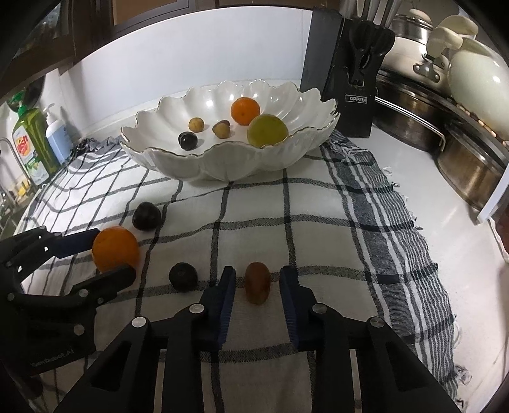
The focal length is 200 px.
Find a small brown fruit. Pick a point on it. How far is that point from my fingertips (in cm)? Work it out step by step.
Where the fingertips would meet: at (259, 272), depth ≈ 12.9 cm
Small brown fruit: at (257, 281), depth ≈ 12.5 cm
Ahead = object depth − fingertip depth = 12.5 − 12.9 = -0.4 cm
Right of the fingertips ≈ -0.1 cm
Down from the fingertips ≈ 0.5 cm
Distance = √(ahead² + right² + down²) = √((-0.4)² + (-0.1)² + 0.5²) = 0.6 cm
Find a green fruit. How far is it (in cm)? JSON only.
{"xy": [267, 129], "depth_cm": 20.0}
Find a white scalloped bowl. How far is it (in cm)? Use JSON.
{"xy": [151, 142], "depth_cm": 23.7}
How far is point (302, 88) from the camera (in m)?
0.325
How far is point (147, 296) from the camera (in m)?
0.128
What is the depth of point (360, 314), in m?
0.113
